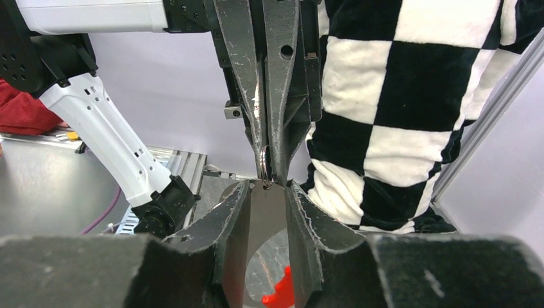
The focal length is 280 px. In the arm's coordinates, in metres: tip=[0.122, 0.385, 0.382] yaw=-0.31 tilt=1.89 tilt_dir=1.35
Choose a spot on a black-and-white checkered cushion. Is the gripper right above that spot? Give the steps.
Black-and-white checkered cushion: at (418, 57)
Spot straight below the gripper: (267, 188)
Error right in the image: about 0.230 m
Error up in the image: about 0.336 m
Image right, in the arm's axes = (cos(yaw), sin(yaw)) = (cos(-0.31), sin(-0.31)) = (0.952, -0.305)
Image up, in the arm's axes = (-sin(yaw), cos(yaw)) = (0.305, 0.952)
Move = error right * image right + error up * image up = 0.230 * (0.952, -0.305) + 0.336 * (0.305, 0.952) = (0.321, 0.250) m
Goal = tip + move = (0.122, 0.385) + (0.321, 0.250) = (0.443, 0.635) m
Distance to move = sqrt(0.321^2 + 0.250^2) = 0.407 m
Lined up (within 0.02 m)? 0.407 >= 0.02, so no
